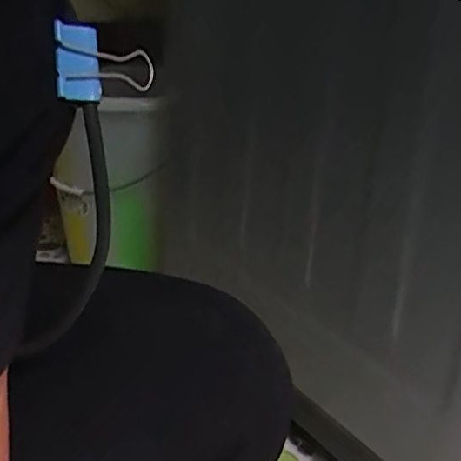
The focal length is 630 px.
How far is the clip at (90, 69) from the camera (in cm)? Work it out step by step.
Endpoints: (55, 60), (153, 60)
Actual size ≈ 3.4 cm
Size in the image = 153 - 55 = 98 px
Distance from the camera = focal length * actual size / size in the image = 630 * 3.4 / 98 = 21.9 cm
